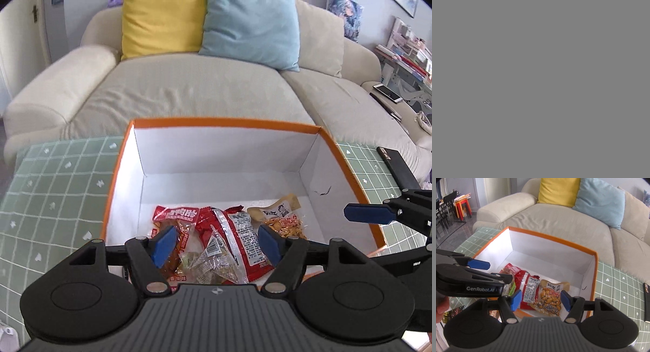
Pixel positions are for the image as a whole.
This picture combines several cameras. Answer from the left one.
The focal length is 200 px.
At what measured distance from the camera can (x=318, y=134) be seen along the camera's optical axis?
0.296 meters

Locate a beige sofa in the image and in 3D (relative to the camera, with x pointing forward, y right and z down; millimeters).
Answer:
[189,90], at (520, -77, -254)

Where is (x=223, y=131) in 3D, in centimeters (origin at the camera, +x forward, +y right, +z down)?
(27.9, 0.9, -6.8)

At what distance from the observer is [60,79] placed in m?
0.454

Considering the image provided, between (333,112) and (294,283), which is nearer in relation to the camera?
(294,283)

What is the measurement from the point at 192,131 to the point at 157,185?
10.9cm

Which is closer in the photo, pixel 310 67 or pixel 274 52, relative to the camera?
pixel 274 52

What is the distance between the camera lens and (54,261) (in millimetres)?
210

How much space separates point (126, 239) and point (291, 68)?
889 mm

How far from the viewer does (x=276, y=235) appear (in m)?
0.117

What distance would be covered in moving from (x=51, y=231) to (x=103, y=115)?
318 millimetres

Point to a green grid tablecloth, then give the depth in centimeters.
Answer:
(54,189), 28.5 centimeters

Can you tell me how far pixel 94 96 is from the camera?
50.3 centimetres

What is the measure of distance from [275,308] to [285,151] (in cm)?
30.2

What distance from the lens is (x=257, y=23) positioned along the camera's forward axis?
2.107 ft

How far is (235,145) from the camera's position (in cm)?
30.2

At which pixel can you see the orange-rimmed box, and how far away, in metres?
[224, 122], 0.267 metres

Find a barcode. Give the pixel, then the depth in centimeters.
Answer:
[213, 248], 20.1 centimeters

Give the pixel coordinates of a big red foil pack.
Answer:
(238, 238)

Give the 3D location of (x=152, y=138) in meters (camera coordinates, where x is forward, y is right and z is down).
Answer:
(0.270, -0.091, -0.059)

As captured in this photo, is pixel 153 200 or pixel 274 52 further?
pixel 274 52

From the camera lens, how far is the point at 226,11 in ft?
2.000
